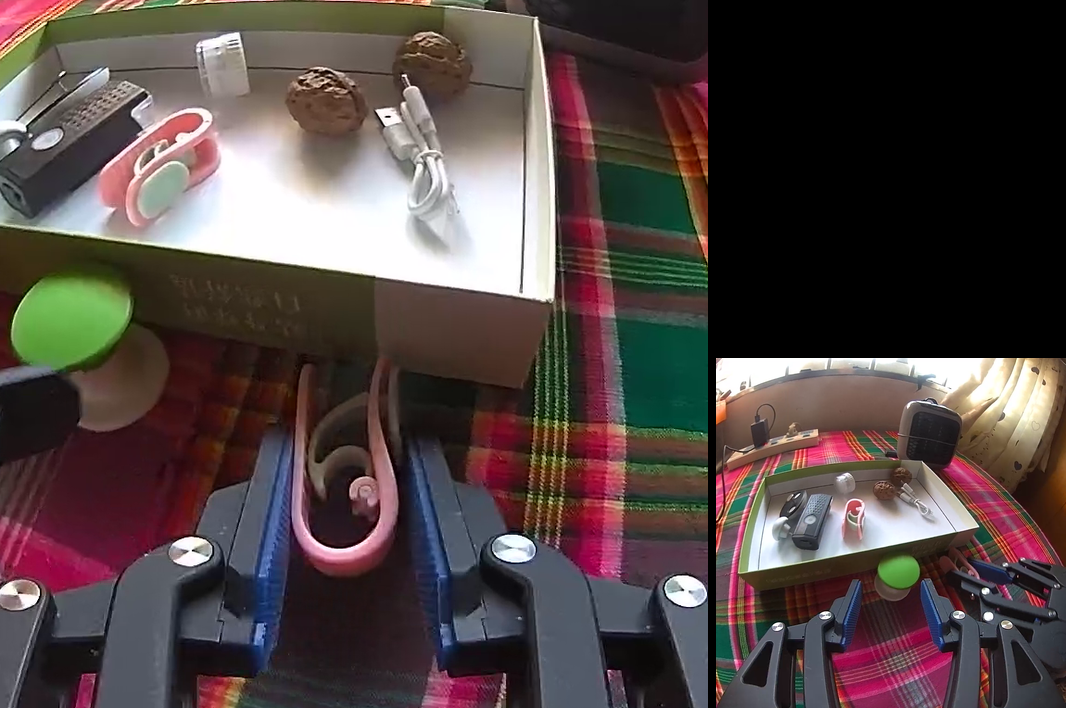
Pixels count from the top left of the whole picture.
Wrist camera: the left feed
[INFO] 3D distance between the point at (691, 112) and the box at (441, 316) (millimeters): 188
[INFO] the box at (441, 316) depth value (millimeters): 119
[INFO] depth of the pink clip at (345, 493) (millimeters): 121
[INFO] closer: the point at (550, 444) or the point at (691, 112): point at (550, 444)
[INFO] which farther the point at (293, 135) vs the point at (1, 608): point at (293, 135)
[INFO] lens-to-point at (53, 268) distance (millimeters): 139
